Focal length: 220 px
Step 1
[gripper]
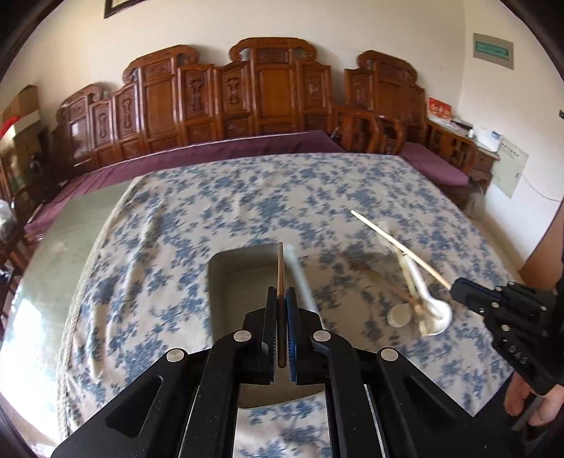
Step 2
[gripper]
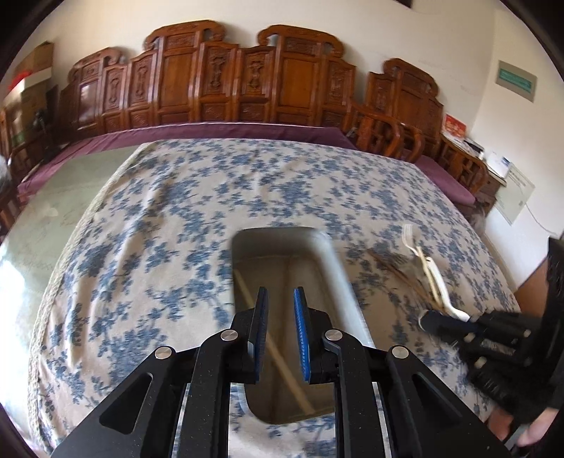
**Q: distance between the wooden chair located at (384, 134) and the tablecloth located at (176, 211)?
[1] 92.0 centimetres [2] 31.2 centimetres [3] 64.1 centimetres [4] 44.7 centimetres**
[1] 92.0 centimetres

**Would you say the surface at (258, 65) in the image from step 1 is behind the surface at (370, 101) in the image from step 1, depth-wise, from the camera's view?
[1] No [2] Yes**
[1] No

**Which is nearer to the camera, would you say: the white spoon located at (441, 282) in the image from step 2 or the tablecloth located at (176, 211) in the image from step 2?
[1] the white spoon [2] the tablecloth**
[1] the white spoon

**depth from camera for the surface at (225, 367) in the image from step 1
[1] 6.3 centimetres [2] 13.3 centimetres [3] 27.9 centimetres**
[1] 6.3 centimetres

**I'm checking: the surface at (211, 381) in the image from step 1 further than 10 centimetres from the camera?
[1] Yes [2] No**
[2] No

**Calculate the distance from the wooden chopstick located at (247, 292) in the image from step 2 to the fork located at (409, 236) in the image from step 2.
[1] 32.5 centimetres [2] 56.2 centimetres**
[1] 32.5 centimetres

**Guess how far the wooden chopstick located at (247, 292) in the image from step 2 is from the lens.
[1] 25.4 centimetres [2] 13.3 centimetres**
[1] 25.4 centimetres

